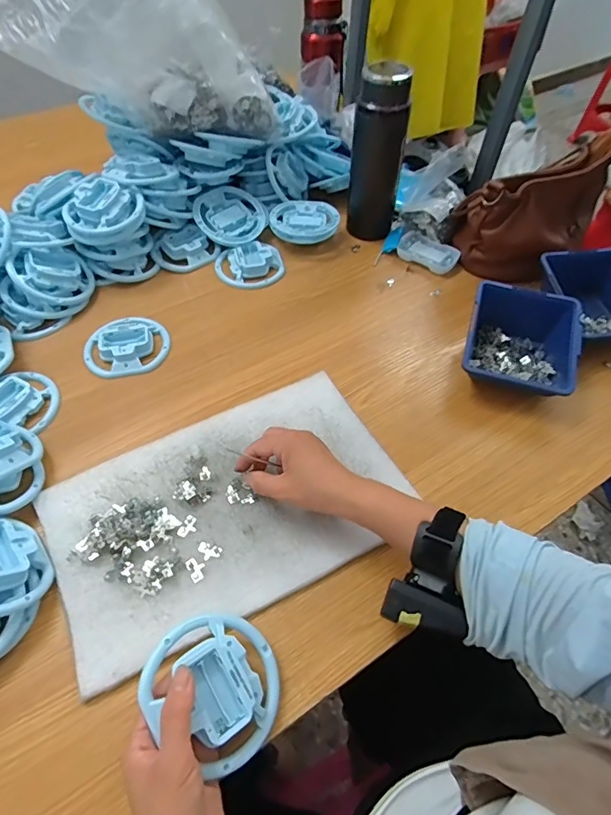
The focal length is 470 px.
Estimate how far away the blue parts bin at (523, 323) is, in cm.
55.6
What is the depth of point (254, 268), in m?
0.682
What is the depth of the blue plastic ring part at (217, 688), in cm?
35.2
